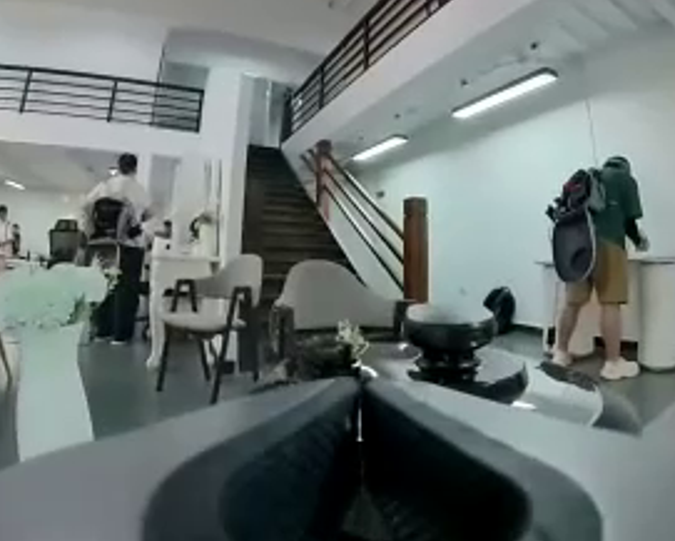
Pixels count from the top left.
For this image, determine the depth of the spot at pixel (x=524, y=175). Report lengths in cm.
335.2 cm.
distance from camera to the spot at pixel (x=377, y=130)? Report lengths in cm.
480.9 cm.
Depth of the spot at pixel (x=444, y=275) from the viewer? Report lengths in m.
4.501 m.
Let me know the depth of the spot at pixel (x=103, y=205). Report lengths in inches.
106.1 in.
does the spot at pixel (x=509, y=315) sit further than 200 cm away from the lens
Yes.
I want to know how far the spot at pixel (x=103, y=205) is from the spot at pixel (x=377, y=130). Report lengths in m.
3.496 m.
